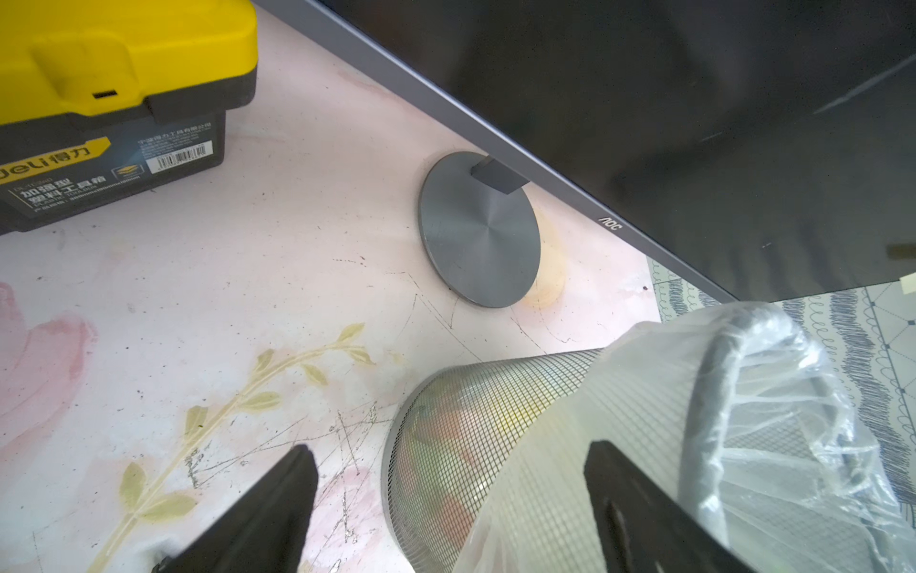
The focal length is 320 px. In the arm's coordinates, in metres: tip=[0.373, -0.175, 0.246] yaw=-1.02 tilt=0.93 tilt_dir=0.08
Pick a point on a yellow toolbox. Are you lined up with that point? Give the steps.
Yellow toolbox: at (122, 78)
Where the gripper would land if lowered straight down: (315, 418)
Error right in the image ≈ -0.124 m
Error up in the image ≈ 0.142 m
Image right, in the arm's axes = (cos(yaw), sin(yaw)) = (cos(-1.02), sin(-1.02)) = (0.523, -0.852)
Image up, in the arm's axes = (-sin(yaw), cos(yaw)) = (0.852, 0.523)
Move = error right × image right + error up × image up = -0.124 × (0.523, -0.852) + 0.142 × (0.852, 0.523) = (0.056, 0.180) m
Goal = tip + move = (0.373, -0.175) + (0.056, 0.180) = (0.429, 0.005) m
Distance to move = √(0.056² + 0.180²) = 0.189 m
Lined up (within 0.02 m)? 0.189 ≥ 0.02, so no
